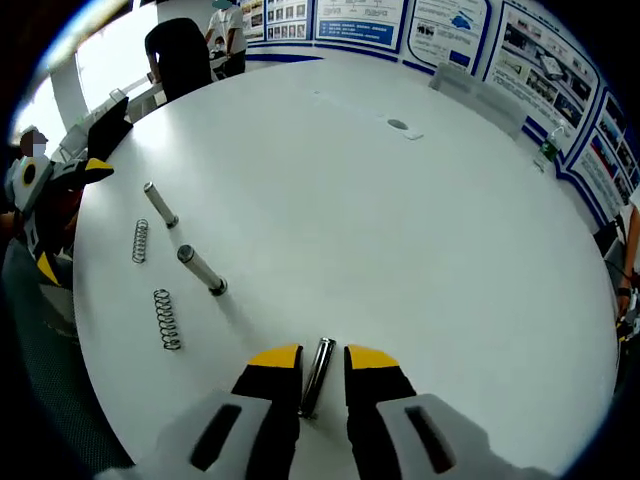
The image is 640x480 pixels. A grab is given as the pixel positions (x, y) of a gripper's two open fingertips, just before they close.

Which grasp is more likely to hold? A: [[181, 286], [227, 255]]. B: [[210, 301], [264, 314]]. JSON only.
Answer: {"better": "A", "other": "misses"}

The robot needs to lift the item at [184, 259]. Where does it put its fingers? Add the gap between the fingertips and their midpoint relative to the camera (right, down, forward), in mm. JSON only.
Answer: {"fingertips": [[188, 289], [218, 255]], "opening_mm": 34, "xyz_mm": [-85, 18, 131]}

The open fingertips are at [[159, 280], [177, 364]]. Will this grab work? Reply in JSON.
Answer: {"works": true}

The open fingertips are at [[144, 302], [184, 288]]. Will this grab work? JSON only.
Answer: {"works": true}

